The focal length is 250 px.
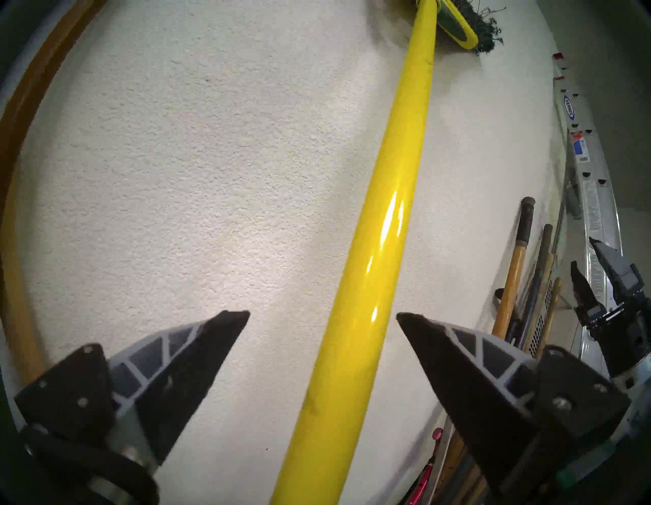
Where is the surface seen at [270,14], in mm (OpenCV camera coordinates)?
(-57, -256, 225)

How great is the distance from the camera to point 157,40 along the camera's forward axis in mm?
174

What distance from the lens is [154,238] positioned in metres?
0.205

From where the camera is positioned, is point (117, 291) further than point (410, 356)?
No

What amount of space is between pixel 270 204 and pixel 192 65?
15.1cm

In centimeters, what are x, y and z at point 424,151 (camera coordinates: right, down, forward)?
(16.6, -16.4, 39.1)

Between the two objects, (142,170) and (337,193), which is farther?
(337,193)

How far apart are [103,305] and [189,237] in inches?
3.79

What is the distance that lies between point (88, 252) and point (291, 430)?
323mm

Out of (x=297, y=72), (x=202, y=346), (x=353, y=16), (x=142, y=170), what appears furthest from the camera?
(x=353, y=16)

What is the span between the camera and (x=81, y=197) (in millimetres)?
166

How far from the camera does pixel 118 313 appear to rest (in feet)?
0.634

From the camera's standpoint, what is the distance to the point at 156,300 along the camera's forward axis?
0.691 feet

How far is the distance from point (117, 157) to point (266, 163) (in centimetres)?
13.5

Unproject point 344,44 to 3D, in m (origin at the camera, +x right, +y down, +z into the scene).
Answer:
(0.027, -0.262, 0.282)

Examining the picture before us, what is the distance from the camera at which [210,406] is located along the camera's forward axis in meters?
0.250

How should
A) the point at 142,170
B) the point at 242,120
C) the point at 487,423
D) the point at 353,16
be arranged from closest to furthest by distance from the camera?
the point at 487,423, the point at 142,170, the point at 242,120, the point at 353,16

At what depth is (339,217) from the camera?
314 millimetres

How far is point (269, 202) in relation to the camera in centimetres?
25.9

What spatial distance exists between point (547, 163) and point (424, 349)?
1.284 m

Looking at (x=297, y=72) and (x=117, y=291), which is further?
(x=297, y=72)

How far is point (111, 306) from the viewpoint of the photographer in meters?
0.189

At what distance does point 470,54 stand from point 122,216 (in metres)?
0.688
